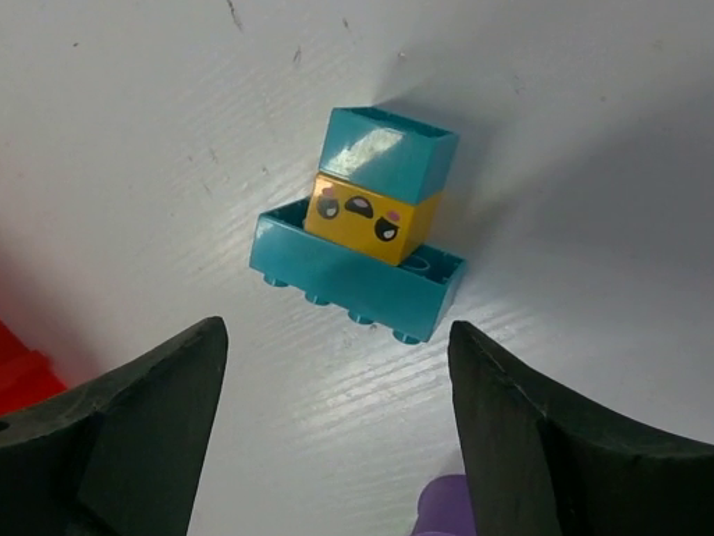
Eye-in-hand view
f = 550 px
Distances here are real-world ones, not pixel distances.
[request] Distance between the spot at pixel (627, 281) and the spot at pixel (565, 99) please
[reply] 5.8 cm
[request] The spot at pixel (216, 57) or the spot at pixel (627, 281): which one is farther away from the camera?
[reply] the spot at pixel (216, 57)
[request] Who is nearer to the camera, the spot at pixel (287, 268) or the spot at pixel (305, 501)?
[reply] the spot at pixel (287, 268)
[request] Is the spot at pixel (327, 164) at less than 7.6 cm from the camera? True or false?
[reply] false
